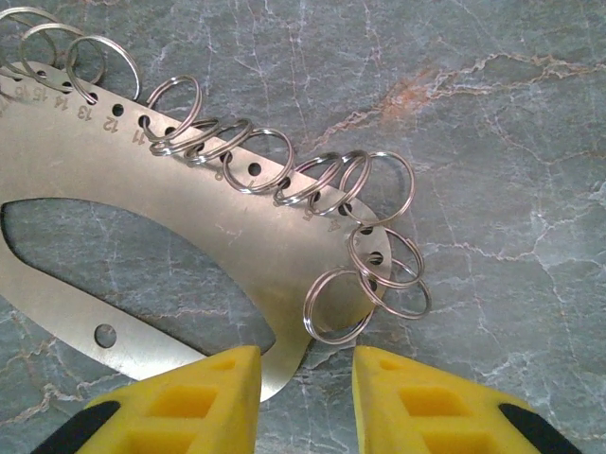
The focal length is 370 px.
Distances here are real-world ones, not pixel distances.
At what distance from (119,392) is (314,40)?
108 mm

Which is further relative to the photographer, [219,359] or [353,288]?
[353,288]

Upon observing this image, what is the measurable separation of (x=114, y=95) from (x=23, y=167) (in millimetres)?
41

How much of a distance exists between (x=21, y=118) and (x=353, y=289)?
0.416 feet

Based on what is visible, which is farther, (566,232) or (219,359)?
(566,232)

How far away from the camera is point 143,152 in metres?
0.121

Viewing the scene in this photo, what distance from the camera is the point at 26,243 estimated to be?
0.413 ft

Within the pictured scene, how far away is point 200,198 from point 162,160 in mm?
18

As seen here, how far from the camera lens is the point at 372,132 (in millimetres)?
114

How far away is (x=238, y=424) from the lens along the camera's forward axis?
6.8cm

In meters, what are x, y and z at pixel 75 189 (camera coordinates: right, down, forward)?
(-0.078, -0.012, 0.123)

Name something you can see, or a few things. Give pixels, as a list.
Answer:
- keyring (192, 159)

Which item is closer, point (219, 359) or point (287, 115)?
point (219, 359)

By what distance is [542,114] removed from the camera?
10.8 centimetres

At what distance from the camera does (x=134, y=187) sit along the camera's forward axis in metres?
0.121

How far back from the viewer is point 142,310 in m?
0.121

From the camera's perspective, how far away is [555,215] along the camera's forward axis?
0.107 metres

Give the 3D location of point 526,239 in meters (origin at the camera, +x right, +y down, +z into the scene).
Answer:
(0.065, 0.005, 0.108)
